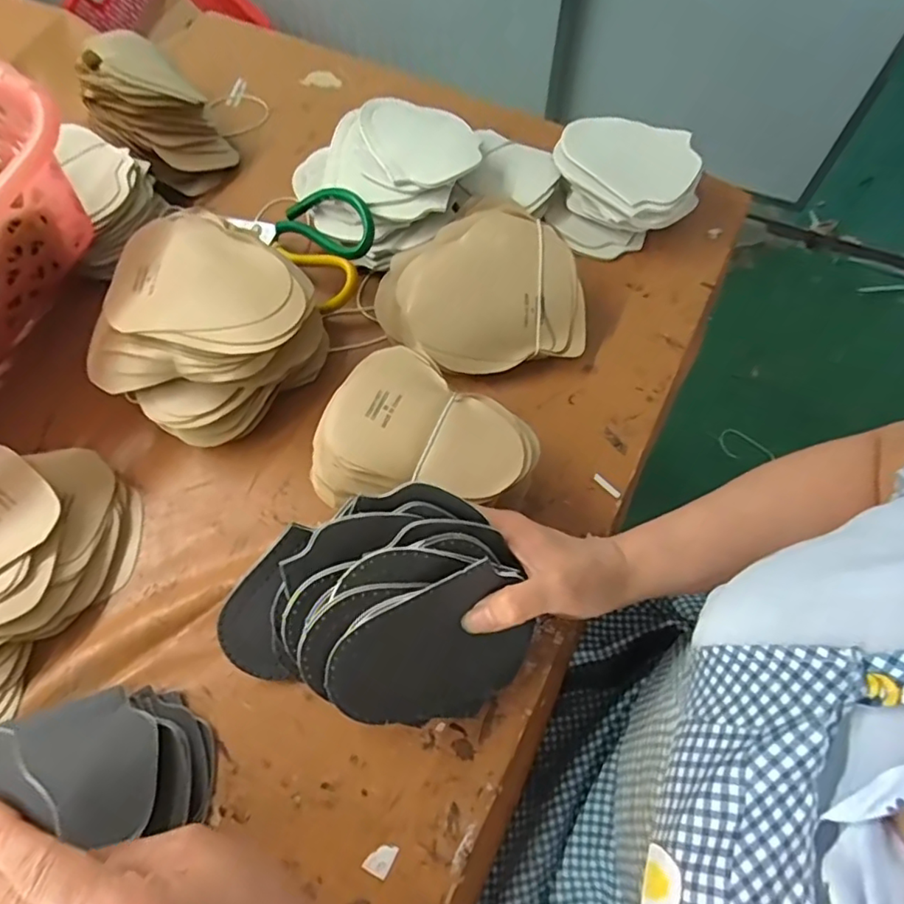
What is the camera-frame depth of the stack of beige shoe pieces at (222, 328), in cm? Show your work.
Edge pixels: (123, 248), (318, 375)
Actual size across the view ≈ 17.7 cm
Size in pixels = sqrt((318 - 123)^2 + (375 - 248)^2) = 233 px
Focal length ≈ 590 px
Depth = focal length * actual size / size in pixels = 590 * 17.7 / 233 = 44.8 cm
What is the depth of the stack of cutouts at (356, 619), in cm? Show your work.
Edge pixels: (218, 623), (534, 623)
Actual size across the view ≈ 18.6 cm
Size in pixels = 534 - 218 = 316 px
Depth = focal length * actual size / size in pixels = 590 * 18.6 / 316 = 34.7 cm
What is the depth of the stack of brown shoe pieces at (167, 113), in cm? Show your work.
Edge pixels: (83, 44), (220, 181)
Actual size across the view ≈ 19.1 cm
Size in pixels = sqrt((220 - 83)^2 + (181 - 44)^2) = 194 px
Depth = focal length * actual size / size in pixels = 590 * 19.1 / 194 = 58.1 cm
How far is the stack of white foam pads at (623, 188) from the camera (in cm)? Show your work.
Edge pixels: (548, 207), (695, 207)
Actual size across the view ≈ 14.1 cm
Size in pixels = 695 - 548 = 147 px
Depth = focal length * actual size / size in pixels = 590 * 14.1 / 147 = 56.6 cm
